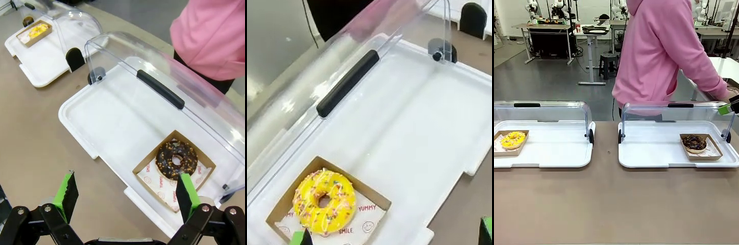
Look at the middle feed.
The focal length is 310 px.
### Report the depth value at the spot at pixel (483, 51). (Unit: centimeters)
56.2

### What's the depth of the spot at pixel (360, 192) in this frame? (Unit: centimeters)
44.0

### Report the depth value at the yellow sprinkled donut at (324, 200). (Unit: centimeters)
42.9

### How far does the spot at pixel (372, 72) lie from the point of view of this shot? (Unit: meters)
0.571

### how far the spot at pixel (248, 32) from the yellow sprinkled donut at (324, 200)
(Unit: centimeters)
224.3

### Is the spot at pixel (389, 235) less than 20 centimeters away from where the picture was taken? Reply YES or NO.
NO.

